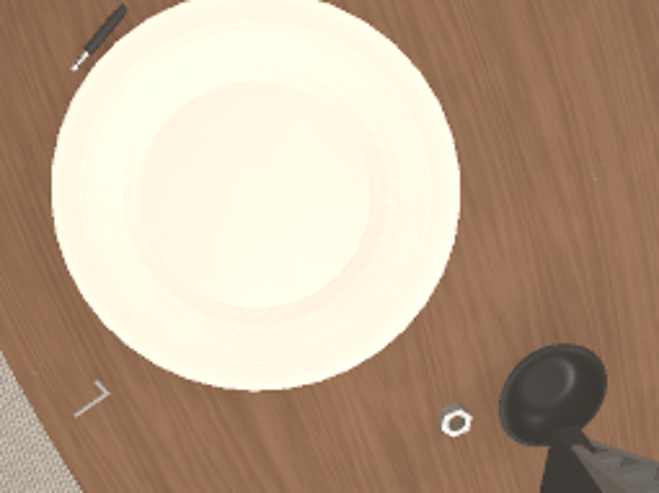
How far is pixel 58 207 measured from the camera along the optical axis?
34.0cm

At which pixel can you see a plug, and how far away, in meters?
[102,34], 0.323 meters

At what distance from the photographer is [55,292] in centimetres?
37.2

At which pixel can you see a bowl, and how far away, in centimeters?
(551, 393), 41.4 centimeters

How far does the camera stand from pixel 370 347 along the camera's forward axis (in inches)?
14.91

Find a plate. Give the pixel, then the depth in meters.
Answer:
[254,189], 0.358 meters

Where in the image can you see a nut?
(450, 414)

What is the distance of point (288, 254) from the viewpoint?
14.60 inches

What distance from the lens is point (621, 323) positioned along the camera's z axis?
1.338ft

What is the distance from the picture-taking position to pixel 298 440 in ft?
1.357

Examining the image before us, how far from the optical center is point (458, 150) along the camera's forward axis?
1.196 ft
